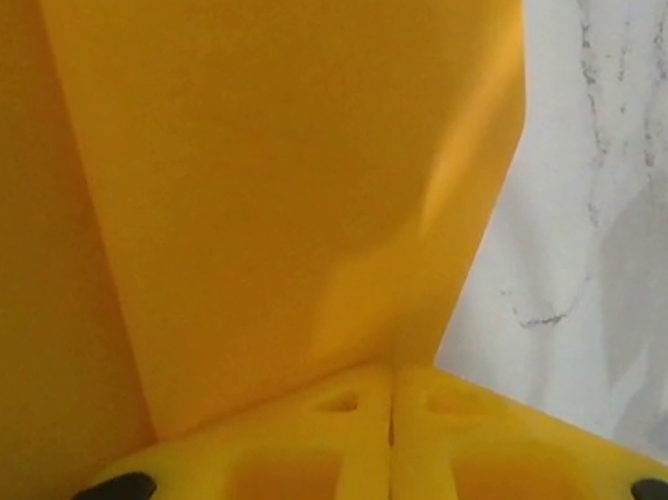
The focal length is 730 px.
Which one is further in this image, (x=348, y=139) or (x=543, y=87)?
(x=543, y=87)

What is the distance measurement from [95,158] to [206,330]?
22 mm

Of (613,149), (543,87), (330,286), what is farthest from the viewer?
(613,149)

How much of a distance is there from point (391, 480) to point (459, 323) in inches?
1.97

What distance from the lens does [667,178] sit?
16.8 centimetres

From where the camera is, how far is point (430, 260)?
101 millimetres

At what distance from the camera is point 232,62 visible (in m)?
0.069

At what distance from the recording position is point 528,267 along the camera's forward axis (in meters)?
0.126

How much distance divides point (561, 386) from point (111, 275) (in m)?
0.110

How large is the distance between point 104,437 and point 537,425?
0.138 feet

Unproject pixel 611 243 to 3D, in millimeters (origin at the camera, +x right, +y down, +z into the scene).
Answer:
(59, -1, 151)

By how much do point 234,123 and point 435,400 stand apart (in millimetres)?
38

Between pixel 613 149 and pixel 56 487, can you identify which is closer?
pixel 56 487

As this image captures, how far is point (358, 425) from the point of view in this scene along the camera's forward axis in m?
0.076

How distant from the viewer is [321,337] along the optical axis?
8.8 centimetres

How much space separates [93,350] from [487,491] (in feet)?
0.132

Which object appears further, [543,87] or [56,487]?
[543,87]

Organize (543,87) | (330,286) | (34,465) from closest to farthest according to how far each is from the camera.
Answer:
1. (34,465)
2. (330,286)
3. (543,87)

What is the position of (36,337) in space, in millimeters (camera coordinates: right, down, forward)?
(-25, 7, 63)

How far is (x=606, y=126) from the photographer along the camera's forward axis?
135 millimetres

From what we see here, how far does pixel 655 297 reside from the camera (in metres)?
0.181

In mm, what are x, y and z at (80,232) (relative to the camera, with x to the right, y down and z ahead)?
(-21, -2, 63)

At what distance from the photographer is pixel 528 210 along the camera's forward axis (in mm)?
120
